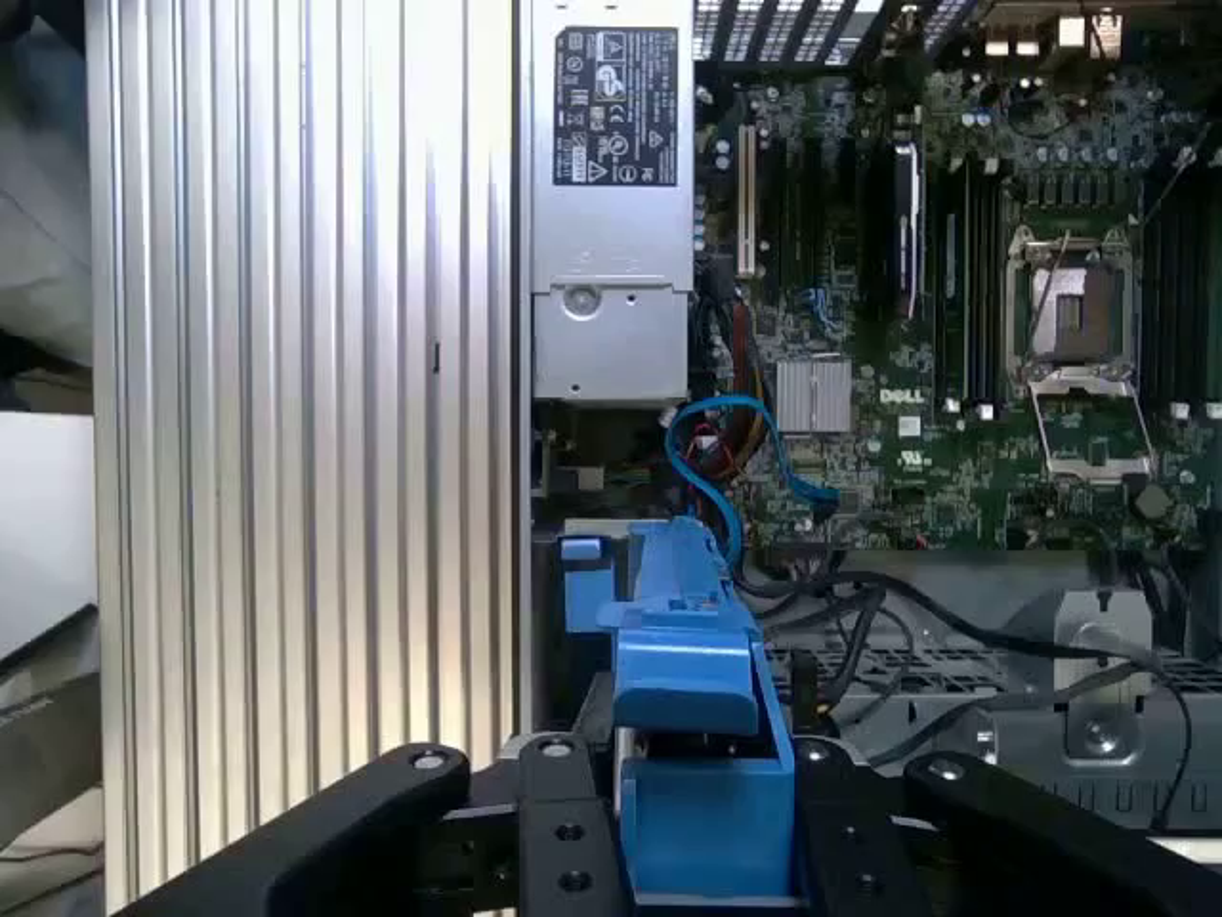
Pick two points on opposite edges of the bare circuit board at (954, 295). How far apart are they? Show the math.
Physical span ≈ 27.9 cm
Endpoints: (945, 75), (965, 547)
Span in pixels = √((965 − 945)² + (547 − 75)²) = 472 px
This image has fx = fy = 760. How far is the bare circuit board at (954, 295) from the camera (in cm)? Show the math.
Depth = focal length × physical span / span in pixels = 760 × 27.9 / 472 = 44.9 cm
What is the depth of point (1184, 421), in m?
0.448
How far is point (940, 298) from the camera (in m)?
0.440
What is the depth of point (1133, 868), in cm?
8.7
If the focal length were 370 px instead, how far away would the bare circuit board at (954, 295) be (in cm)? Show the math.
Depth = focal length × physical span / span in pixels = 370 × 27.9 / 472 = 21.9 cm
